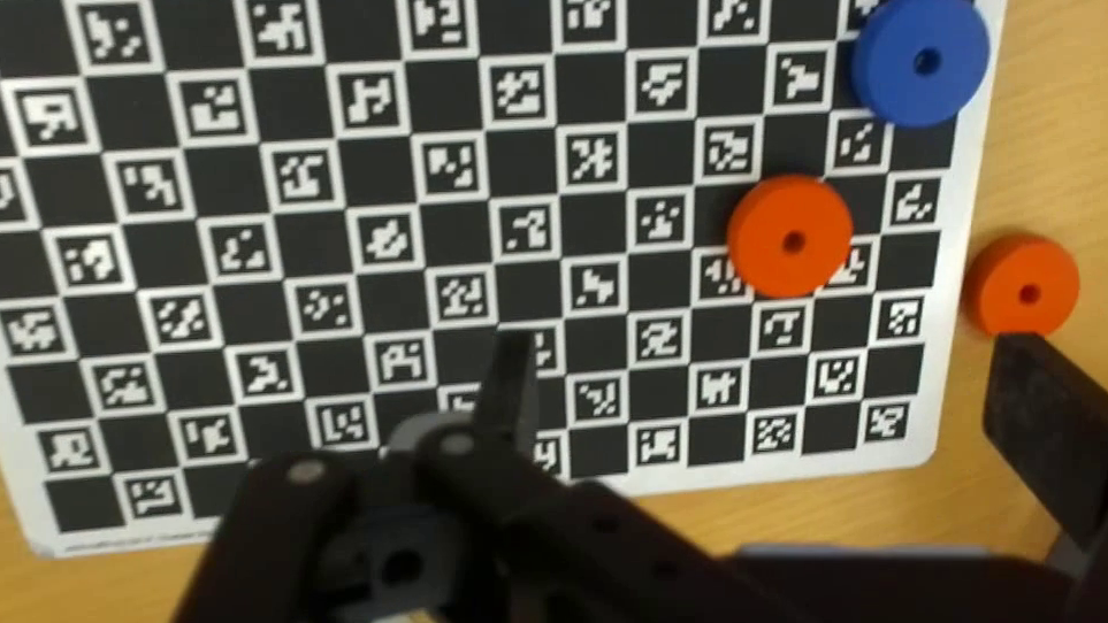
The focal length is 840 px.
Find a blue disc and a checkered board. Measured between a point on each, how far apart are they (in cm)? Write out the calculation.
Blue disc: pixel (922, 51), depth ≈ 24.0 cm
Checkered board: pixel (339, 108), depth ≈ 22.7 cm
Gap across the image ≈ 16.2 cm
Depth gap = 24.0 − 22.7 = 1.3 cm
Total distance = √(gap across the image² + depth gap²) = √(16.2² + 1.3²) = 16.3 cm
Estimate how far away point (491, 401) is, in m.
0.128
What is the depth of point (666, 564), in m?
0.085
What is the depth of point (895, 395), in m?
0.288
